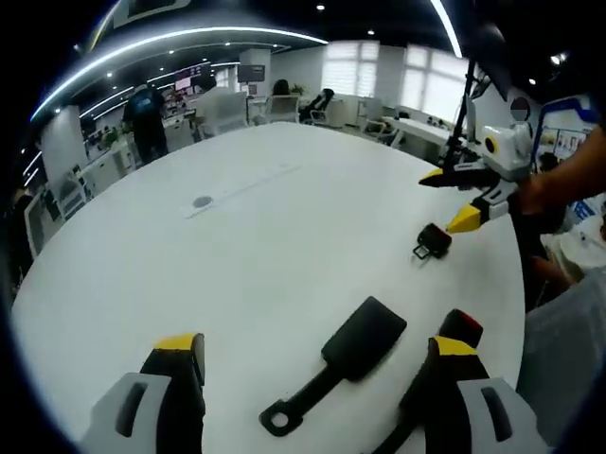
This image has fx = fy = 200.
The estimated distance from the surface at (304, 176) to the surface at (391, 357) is 39 cm.
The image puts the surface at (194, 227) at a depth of 28 cm.
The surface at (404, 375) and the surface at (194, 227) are 35 cm apart.
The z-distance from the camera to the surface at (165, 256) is 23 cm.
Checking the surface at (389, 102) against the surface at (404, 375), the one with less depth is the surface at (404, 375).
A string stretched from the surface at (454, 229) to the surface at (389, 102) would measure 492 cm.
